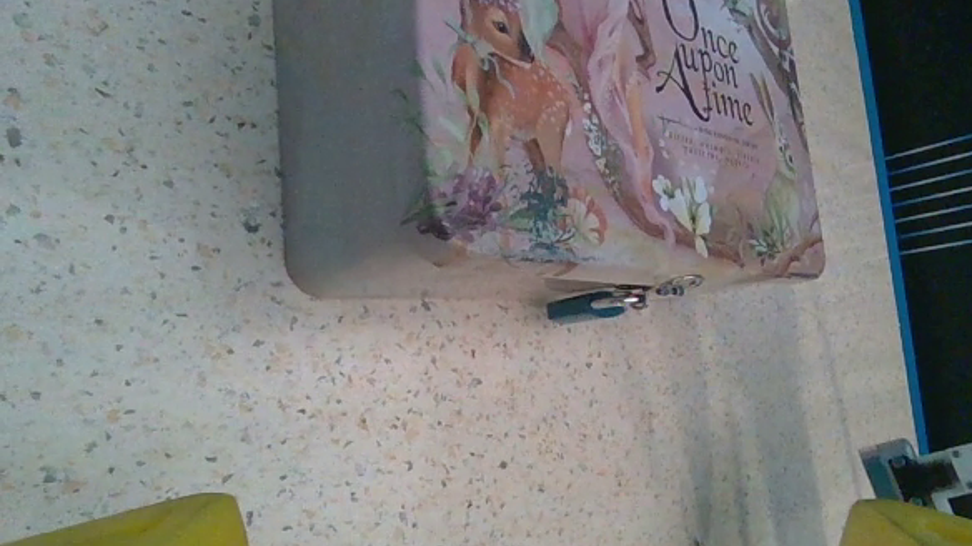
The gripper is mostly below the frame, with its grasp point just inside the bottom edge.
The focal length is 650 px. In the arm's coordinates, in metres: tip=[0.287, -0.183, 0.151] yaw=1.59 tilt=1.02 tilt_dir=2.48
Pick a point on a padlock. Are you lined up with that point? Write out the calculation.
Padlock: pixel (586, 303)
Going straight down, the gripper lands at: (202, 491)
Gap right in the image ~ 0.129 m
Gap up in the image ~ 0.073 m
Image right, in the arm's axes = (cos(yaw), sin(yaw)) = (cos(1.59), sin(1.59)) = (-0.019, 1.000)
Image up, in the arm's axes = (-sin(yaw), cos(yaw)) = (-1.000, -0.019)
Move = gap right * image right + gap up * image up = 0.129 * (-0.019, 1.000) + 0.073 * (-1.000, -0.019) = (-0.075, 0.128) m
Goal = tip + move = (0.287, -0.183) + (-0.075, 0.128) = (0.212, -0.055) m
Distance to move = sqrt((-0.075)**2 + 0.128**2) = 0.148 m
Lined up (within 0.02 m)? 0.148 >= 0.02, so no
